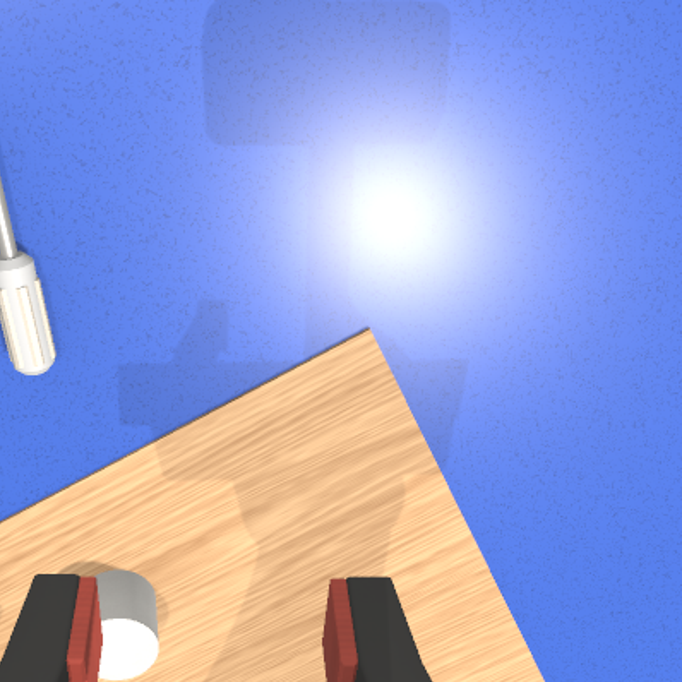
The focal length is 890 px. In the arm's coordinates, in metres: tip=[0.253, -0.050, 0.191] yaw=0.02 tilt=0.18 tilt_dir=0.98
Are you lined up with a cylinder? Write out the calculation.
Cylinder: at (127, 624)
Spot straight below the gripper: (155, 207)
Offset right in the picture ≈ -0.017 m
Offset up in the picture ≈ -0.172 m
Picture right, in the arm's axes = (cos(yaw), sin(yaw)) = (cos(0.02), sin(0.02)) = (1.000, 0.020)
Picture up, in the arm's axes = (-sin(yaw), cos(yaw)) = (-0.020, 1.000)
Move = offset right * picture right + offset up * picture up = -0.017 * (1.000, 0.020) + (-0.172) * (-0.020, 1.000) = (-0.014, -0.172) m
New position = tip + move = (0.253, -0.050) + (-0.014, -0.172) = (0.239, -0.222) m
Distance to move = sqrt((-0.014)^2 + (-0.172)^2) = 0.173 m
Lined up (within 0.02 m)? 0.173 >= 0.02, so no
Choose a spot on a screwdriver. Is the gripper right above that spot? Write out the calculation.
Screwdriver: at (12, 268)
Spot straight below the gripper: (155, 207)
Offset right in the picture ≈ -0.052 m
Offset up in the picture ≈ -0.017 m
Picture right, in the arm's axes = (cos(yaw), sin(yaw)) = (cos(0.02), sin(0.02)) = (1.000, 0.020)
Picture up, in the arm's axes = (-sin(yaw), cos(yaw)) = (-0.020, 1.000)
Move = offset right * picture right + offset up * picture up = -0.052 * (1.000, 0.020) + (-0.017) * (-0.020, 1.000) = (-0.052, -0.018) m
New position = tip + move = (0.253, -0.050) + (-0.052, -0.018) = (0.201, -0.068) m
Distance to move = sqrt((-0.052)^2 + (-0.018)^2) = 0.055 m
Lined up (within 0.02 m)? 0.055 >= 0.02, so no
